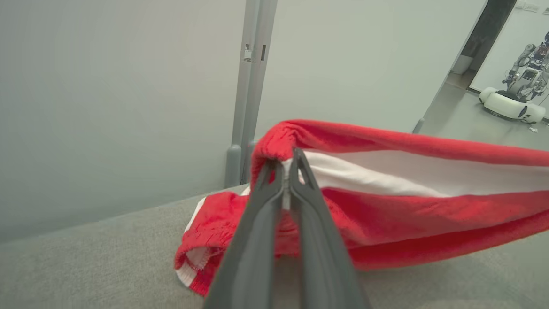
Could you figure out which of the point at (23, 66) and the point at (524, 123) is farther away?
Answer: In this photo, of the point at (23, 66) and the point at (524, 123), the more distant one is the point at (524, 123).
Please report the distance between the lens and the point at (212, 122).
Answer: The depth of the point at (212, 122) is 52.2 centimetres.
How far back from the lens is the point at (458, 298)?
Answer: The depth of the point at (458, 298) is 22.3 centimetres.
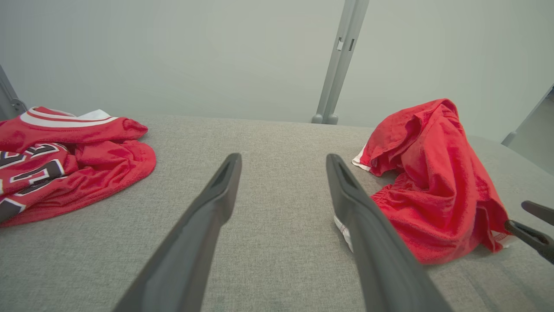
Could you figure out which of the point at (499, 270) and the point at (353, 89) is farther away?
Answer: In this photo, of the point at (499, 270) and the point at (353, 89), the more distant one is the point at (353, 89).
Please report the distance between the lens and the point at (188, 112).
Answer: The depth of the point at (188, 112) is 68.0 centimetres.
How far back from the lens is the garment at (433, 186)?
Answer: The depth of the garment at (433, 186) is 20.4 centimetres.
